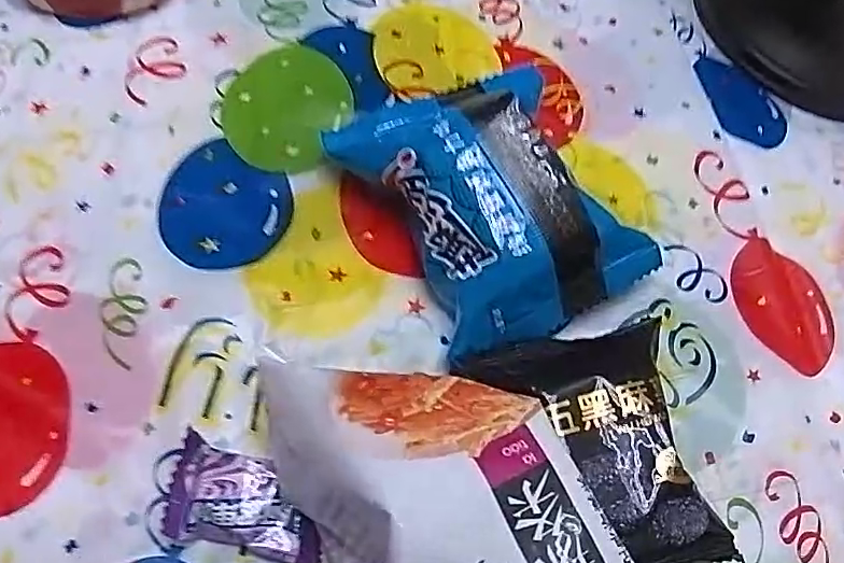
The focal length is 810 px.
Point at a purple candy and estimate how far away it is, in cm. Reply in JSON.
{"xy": [224, 495], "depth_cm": 19.7}
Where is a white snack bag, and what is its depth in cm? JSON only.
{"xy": [469, 544], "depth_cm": 15.6}
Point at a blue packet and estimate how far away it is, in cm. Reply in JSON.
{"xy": [517, 252], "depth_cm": 20.1}
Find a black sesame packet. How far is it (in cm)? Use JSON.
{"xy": [601, 388], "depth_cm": 18.9}
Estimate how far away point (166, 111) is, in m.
0.242
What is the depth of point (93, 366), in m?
0.206
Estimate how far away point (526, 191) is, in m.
0.201
